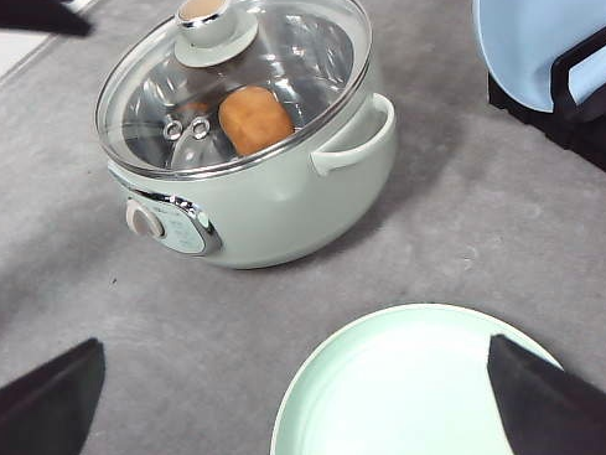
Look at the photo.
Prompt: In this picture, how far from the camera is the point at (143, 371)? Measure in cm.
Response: Somewhere near 46.9cm.

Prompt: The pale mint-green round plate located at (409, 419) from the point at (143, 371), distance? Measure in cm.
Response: Around 22.4cm, point to point.

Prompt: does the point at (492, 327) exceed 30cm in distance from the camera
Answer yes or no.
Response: yes

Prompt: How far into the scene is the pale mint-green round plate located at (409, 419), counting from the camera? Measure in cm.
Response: Its depth is about 38.0cm.

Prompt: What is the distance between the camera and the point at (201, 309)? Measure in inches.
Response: Around 19.4in.

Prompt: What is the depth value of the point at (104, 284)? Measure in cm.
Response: That's 54.0cm.

